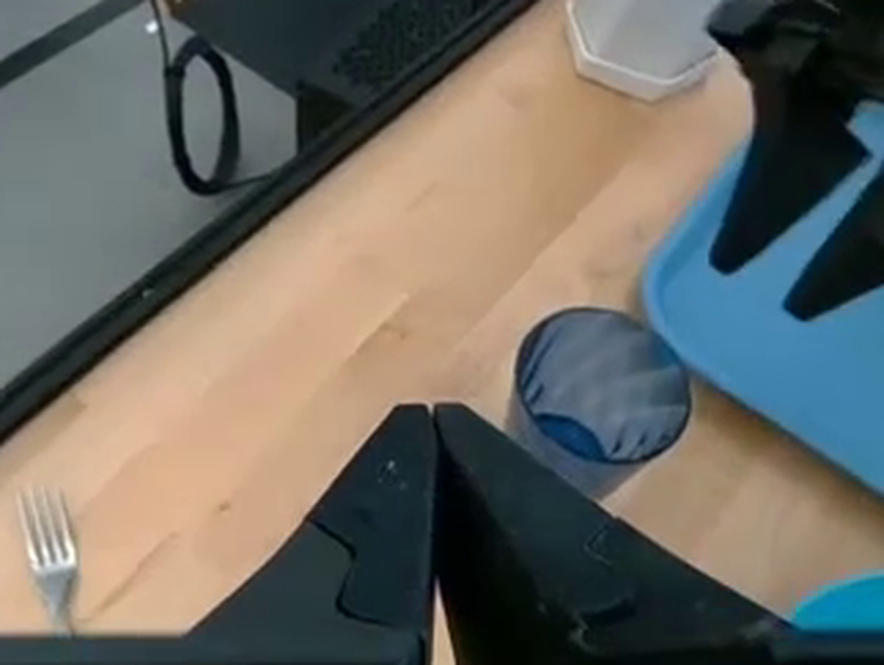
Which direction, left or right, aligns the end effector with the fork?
left
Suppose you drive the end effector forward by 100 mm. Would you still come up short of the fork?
yes
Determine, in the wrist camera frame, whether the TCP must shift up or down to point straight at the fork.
down
